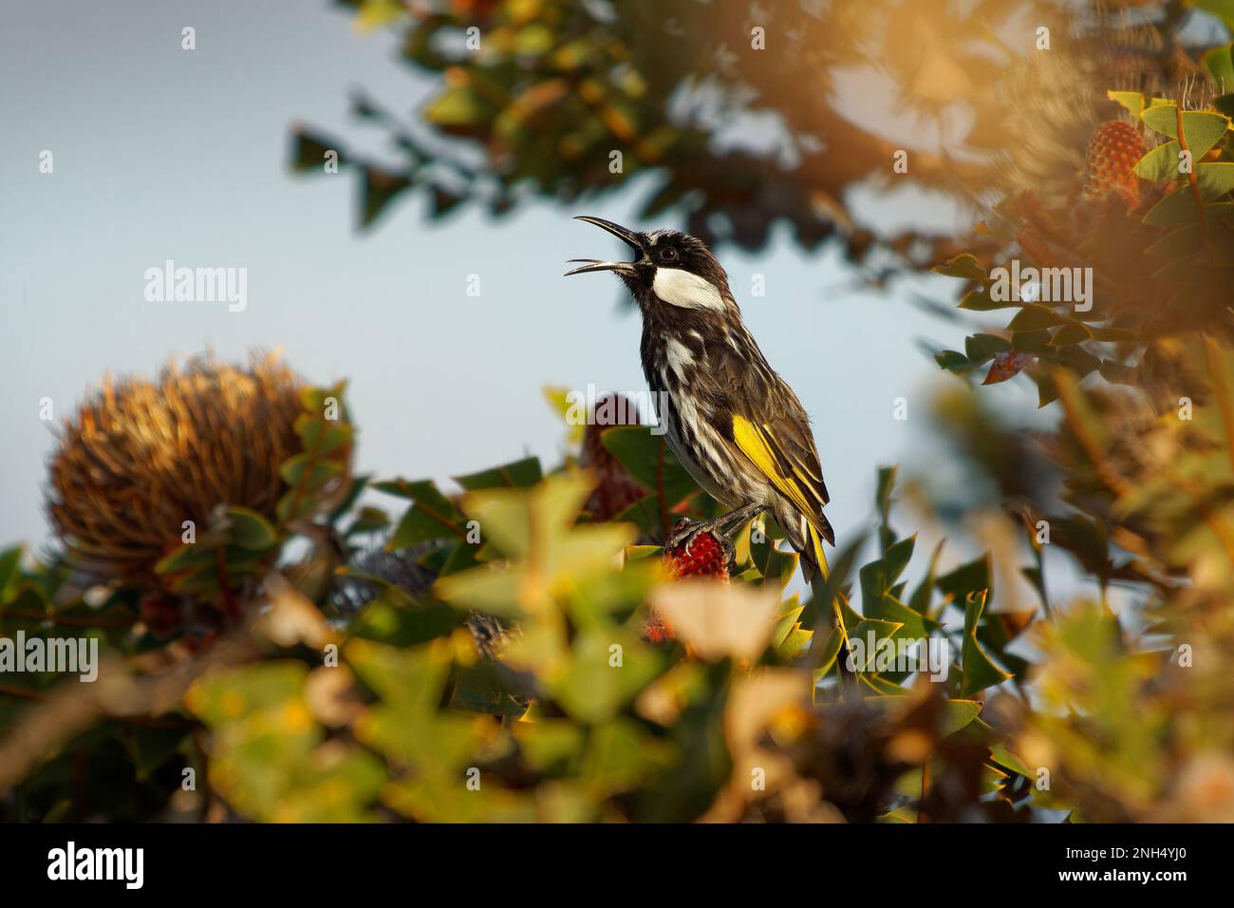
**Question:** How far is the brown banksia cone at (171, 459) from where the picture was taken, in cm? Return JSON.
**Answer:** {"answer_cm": 43.7}

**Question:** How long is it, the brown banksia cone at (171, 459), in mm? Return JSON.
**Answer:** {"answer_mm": 84}

